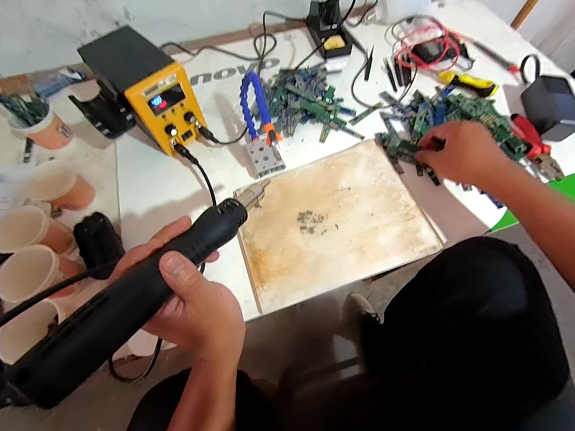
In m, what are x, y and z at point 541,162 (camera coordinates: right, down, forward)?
(0.460, -0.096, 0.438)

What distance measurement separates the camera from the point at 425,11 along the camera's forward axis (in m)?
0.602

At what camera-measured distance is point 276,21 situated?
25.54 inches

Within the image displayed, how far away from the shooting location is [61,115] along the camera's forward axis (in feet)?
1.626

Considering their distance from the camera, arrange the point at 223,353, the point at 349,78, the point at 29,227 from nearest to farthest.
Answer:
the point at 223,353, the point at 29,227, the point at 349,78

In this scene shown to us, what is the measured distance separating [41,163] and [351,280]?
60.2 centimetres

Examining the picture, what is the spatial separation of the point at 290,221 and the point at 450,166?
0.261 m

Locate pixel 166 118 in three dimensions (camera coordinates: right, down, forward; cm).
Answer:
(-19.9, -16.0, 39.8)

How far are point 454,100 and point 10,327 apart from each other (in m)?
0.771

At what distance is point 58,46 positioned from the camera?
1.841ft

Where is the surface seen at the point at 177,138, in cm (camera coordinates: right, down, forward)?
(-19.7, -13.7, 43.1)

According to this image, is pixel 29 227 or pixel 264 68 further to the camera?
pixel 264 68

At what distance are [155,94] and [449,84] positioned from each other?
0.586m

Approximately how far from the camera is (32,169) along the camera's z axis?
446mm

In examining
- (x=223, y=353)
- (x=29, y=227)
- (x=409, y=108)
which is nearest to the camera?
(x=223, y=353)

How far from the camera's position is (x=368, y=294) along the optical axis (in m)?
0.993

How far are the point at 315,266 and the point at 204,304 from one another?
0.644 feet

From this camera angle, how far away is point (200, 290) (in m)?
0.197

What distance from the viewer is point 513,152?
0.437 m

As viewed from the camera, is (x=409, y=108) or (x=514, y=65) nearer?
(x=409, y=108)

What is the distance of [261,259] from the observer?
367mm

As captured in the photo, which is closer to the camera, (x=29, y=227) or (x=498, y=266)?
(x=498, y=266)

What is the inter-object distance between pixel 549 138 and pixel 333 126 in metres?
0.422
